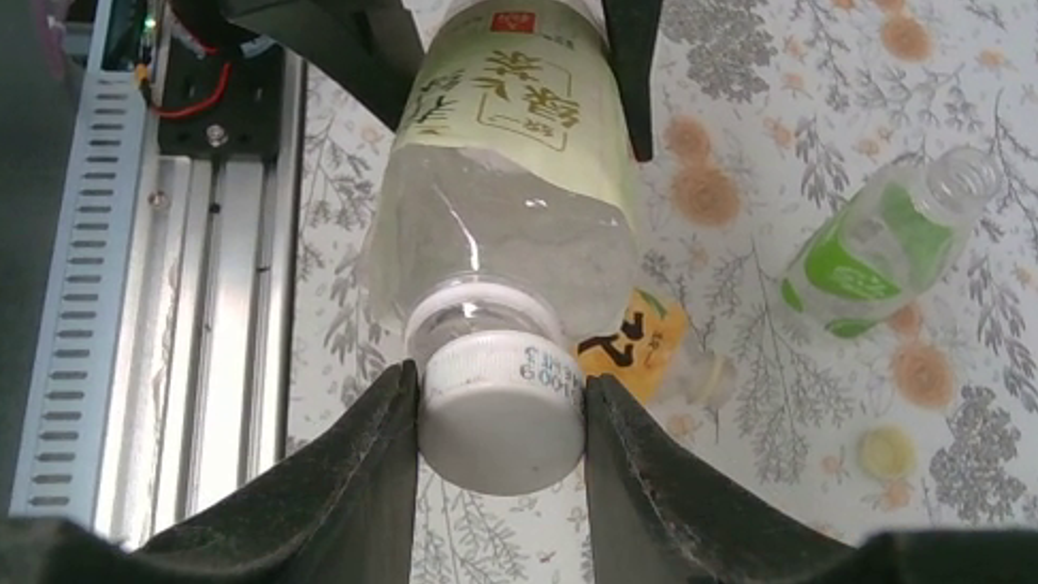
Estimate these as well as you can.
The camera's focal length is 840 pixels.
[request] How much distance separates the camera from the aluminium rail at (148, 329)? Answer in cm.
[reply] 46.1 centimeters
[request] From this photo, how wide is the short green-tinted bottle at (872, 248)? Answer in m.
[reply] 0.057 meters
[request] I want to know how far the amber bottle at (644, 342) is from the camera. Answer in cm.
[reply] 43.2 centimeters
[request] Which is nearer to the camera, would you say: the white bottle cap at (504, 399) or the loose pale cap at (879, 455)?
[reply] the white bottle cap
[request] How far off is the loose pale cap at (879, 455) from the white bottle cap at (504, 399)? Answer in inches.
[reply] 16.6 inches
